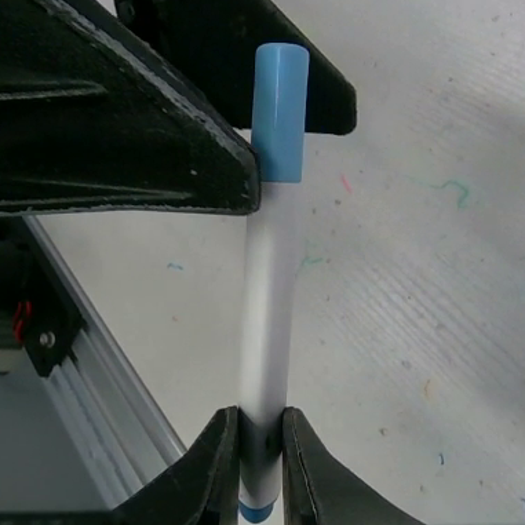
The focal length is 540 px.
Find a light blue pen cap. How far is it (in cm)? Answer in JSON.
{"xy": [280, 64], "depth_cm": 11.8}
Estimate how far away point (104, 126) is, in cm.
10.8
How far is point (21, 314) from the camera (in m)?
0.476
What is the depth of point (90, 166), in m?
0.115
